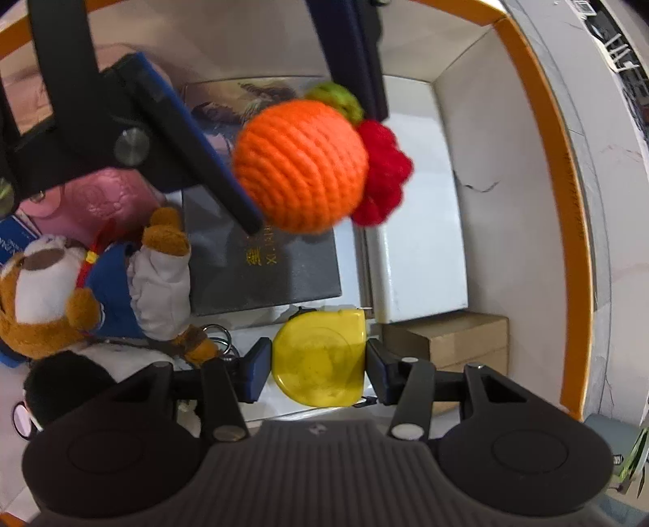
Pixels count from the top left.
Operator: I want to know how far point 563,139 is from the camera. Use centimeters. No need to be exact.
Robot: Roughly 9 centimeters.
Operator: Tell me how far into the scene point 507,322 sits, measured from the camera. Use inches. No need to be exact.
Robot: I'd estimate 6 inches.
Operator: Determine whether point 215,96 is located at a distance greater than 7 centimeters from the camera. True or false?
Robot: true
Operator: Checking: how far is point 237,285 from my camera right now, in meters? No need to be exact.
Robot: Around 0.15 meters.
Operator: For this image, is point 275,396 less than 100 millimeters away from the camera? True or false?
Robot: false
